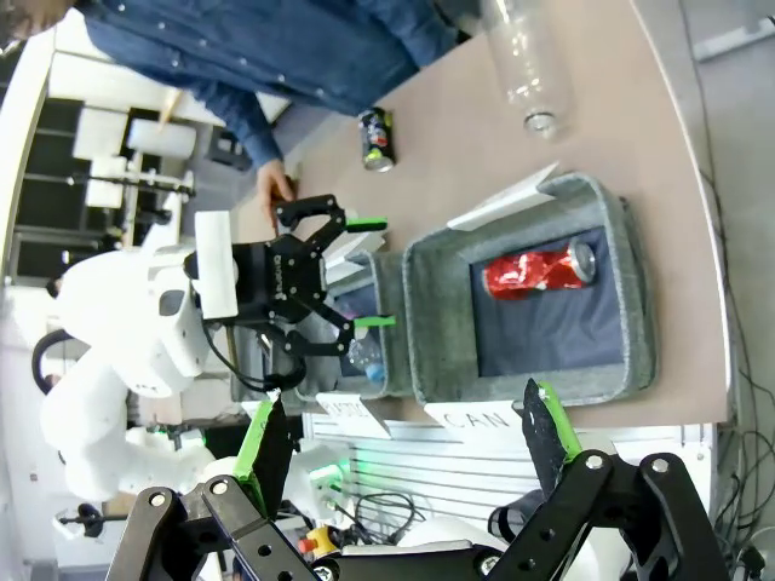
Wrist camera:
Could you tell me the width of the dark can at pixel <377, 137>?
1: 3.1 cm
2: 5.6 cm
2

Which of the red can at pixel <539, 268> and the dark can at pixel <377, 137> is at the front, depth-wise?
1: the dark can
2: the red can
2

How far is the basket at pixel <629, 301> away from the red can at pixel <539, 268>?
1: 7.9 cm
2: 13.2 cm
3: 22.0 cm
2

